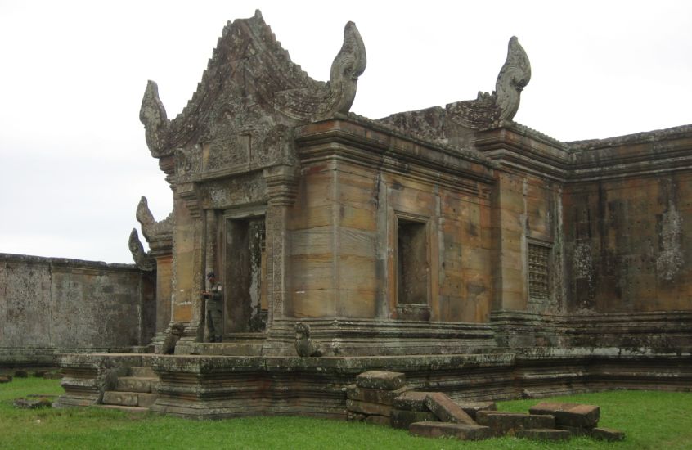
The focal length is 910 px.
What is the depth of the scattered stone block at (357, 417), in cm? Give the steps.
Edges: (346, 416), (366, 417)
True size ≈ 27.0 cm
Size in pixels = sqrt((366 - 346)^2 + (417 - 416)^2) = 20 px
Depth = focal length * true size / size in pixels = 910 * 27.0 / 20 = 1228.5 cm
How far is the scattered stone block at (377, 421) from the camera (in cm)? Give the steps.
Edges: (364, 418), (390, 421)
True size ≈ 35.4 cm
Size in pixels = sqrt((390 - 364)^2 + (421 - 418)^2) = 26 px
Depth = focal length * true size / size in pixels = 910 * 35.4 / 26 = 1239.0 cm
